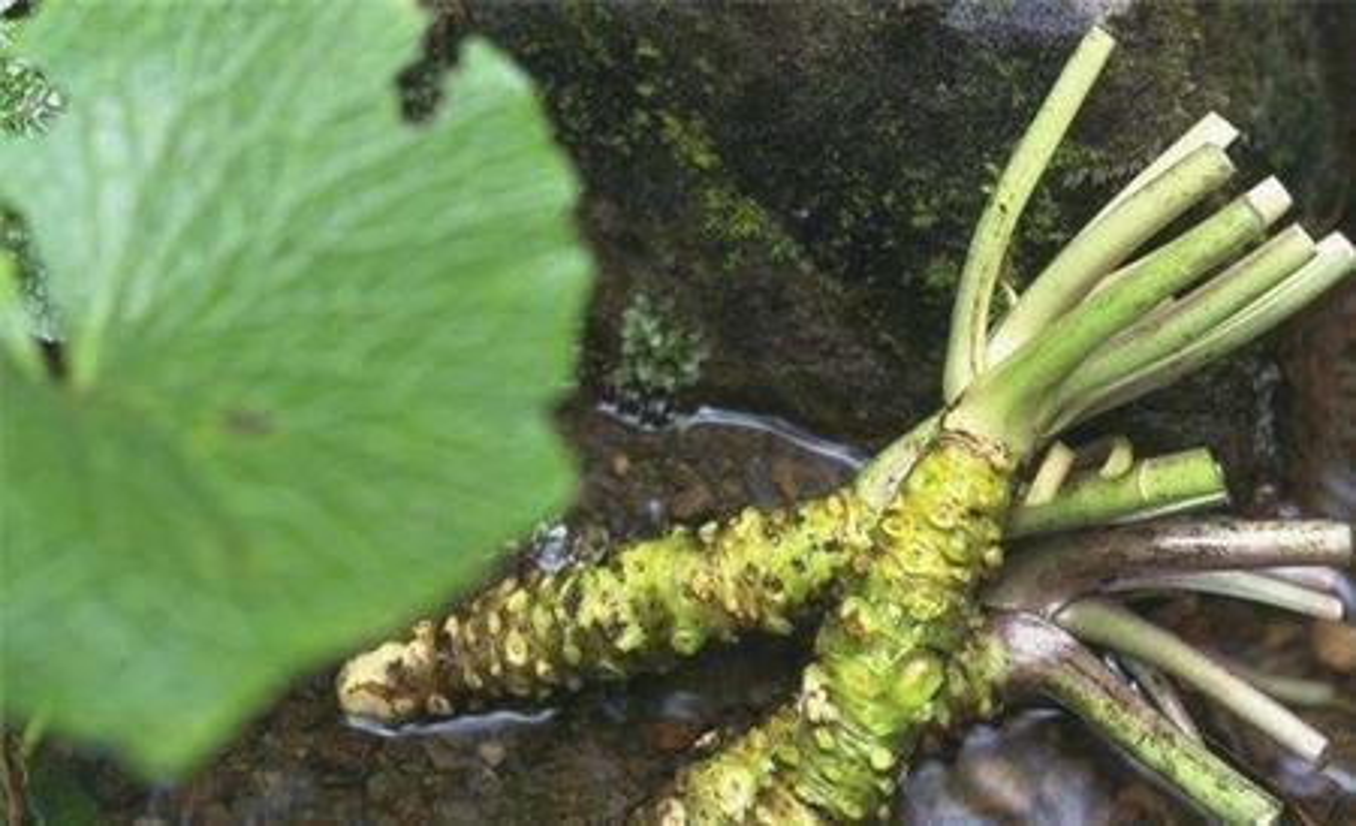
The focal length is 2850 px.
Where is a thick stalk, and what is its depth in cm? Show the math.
Location: (1013, 209)
Edge pixels: (944, 393), (1095, 28)
Span in the image = √((1095 − 944)² + (393 − 28)²) = 395 px
Physical span ≈ 9.0 cm
Depth = focal length × physical span ÷ span in the image = 2850 × 9.0 ÷ 395 = 64.9 cm
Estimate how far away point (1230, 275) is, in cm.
62.5
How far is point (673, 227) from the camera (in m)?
0.71
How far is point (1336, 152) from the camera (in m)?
0.73
